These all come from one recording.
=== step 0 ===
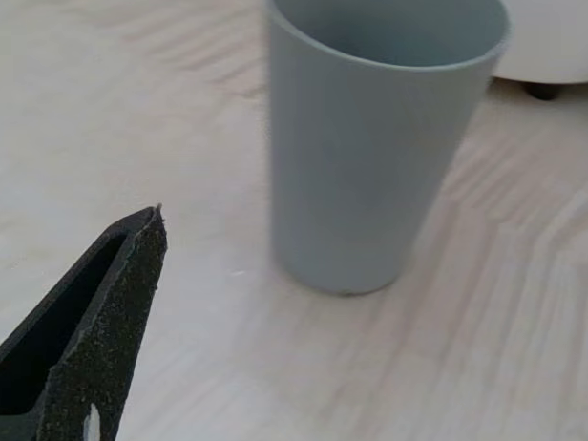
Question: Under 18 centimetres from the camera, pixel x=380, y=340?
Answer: no

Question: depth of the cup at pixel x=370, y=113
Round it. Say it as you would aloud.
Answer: nineteen centimetres

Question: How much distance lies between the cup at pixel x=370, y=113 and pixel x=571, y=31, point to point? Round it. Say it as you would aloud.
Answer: twenty centimetres

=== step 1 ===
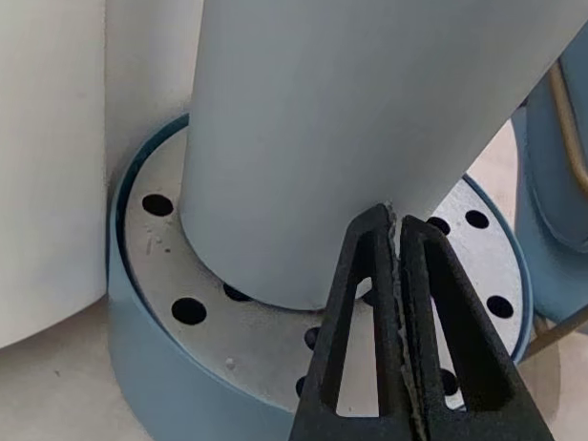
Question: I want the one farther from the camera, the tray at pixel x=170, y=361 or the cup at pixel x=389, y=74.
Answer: the tray

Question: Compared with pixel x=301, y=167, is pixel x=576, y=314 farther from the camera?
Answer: yes

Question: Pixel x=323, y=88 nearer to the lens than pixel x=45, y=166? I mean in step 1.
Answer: yes

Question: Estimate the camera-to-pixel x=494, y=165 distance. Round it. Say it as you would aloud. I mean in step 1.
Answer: thirty-two centimetres

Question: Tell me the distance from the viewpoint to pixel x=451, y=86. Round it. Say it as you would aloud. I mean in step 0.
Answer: eighteen centimetres

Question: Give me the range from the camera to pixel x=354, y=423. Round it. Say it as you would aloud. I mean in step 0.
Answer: twenty-two centimetres

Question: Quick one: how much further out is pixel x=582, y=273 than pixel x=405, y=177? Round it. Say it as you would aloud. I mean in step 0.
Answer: six centimetres

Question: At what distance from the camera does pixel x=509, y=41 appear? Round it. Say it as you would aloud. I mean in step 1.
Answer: ten centimetres

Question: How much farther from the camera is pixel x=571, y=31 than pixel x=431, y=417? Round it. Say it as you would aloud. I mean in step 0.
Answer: eleven centimetres

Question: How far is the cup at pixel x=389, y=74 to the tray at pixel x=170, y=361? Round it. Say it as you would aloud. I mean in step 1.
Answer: eight centimetres

